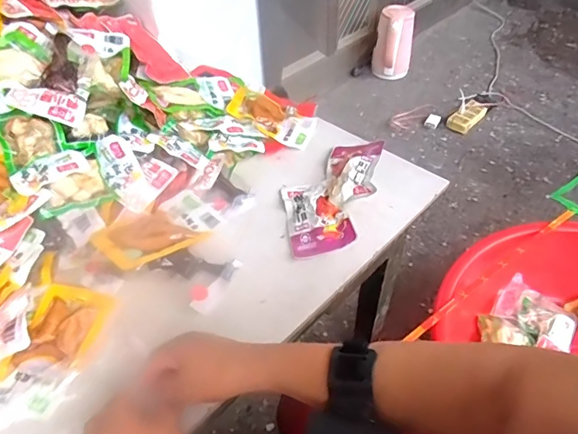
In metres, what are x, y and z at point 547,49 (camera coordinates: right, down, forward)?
(1.131, -0.733, 1.940)

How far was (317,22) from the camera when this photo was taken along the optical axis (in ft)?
5.174

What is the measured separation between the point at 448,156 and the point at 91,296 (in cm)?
120.2

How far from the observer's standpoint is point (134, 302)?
1.668 feet

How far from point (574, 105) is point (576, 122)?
0.367 feet

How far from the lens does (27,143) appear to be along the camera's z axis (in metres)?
0.556

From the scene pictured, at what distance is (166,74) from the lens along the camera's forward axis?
2.415ft

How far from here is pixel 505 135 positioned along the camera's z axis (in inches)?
59.42

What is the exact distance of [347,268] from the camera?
545 mm

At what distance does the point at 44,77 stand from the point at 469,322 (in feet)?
3.010

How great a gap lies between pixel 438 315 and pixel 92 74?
2.204 feet

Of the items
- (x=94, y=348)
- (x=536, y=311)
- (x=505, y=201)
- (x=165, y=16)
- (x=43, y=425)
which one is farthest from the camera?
(x=165, y=16)

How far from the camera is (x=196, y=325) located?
0.503m

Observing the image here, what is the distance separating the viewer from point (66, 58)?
2.006 feet

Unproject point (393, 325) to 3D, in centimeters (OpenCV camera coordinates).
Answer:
(23.8, 24.6, 102.2)

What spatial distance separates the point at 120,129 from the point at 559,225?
0.881 m

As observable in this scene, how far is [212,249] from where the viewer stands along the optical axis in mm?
555

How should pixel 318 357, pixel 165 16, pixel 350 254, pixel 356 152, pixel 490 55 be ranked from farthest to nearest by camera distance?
pixel 490 55 → pixel 165 16 → pixel 356 152 → pixel 350 254 → pixel 318 357

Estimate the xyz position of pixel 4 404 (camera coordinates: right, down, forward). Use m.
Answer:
(-0.268, 0.177, 0.444)

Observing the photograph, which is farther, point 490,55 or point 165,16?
point 490,55

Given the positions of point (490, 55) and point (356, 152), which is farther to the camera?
point (490, 55)

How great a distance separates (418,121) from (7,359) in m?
1.386

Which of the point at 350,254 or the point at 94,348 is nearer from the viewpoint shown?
the point at 94,348
